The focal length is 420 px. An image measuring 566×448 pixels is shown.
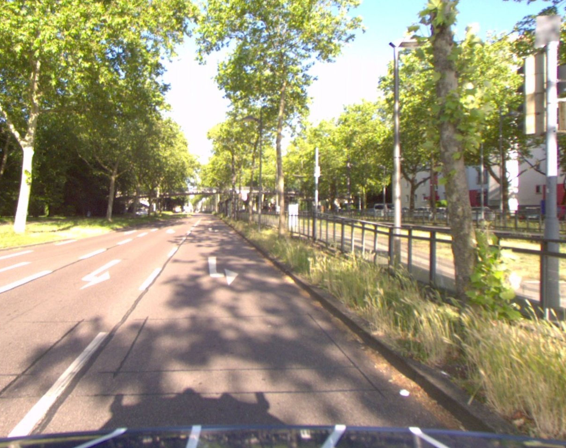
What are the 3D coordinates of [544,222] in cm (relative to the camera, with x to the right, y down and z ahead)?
(329, -3, 644)

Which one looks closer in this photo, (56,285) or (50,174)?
(56,285)

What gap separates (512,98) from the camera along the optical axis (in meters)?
35.1

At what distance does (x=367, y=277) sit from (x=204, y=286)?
325 cm

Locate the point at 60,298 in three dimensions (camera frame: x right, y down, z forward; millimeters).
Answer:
(-4496, 1492, 7794)

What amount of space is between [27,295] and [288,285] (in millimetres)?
5500

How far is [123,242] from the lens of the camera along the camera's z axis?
2105cm

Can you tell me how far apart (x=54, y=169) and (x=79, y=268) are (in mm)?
35906

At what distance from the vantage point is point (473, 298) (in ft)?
14.8

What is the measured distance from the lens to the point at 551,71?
6.25 metres

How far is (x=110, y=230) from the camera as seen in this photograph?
97.8 ft

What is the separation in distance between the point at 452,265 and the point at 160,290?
575 centimetres

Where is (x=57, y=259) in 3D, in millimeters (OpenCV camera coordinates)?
(-8191, 1274, 13973)

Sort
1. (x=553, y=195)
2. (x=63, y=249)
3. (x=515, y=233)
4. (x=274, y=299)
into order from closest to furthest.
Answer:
(x=553, y=195) → (x=274, y=299) → (x=63, y=249) → (x=515, y=233)

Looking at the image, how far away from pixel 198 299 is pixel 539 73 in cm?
615

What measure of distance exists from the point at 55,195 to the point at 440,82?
45.3 m

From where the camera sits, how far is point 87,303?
736cm

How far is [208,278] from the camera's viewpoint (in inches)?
395

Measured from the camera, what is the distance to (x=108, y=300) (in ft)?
25.2

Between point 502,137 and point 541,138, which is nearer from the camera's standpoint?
point 541,138

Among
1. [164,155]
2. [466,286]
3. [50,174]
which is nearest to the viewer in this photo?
[466,286]

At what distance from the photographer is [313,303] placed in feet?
23.3

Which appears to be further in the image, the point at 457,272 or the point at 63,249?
the point at 63,249
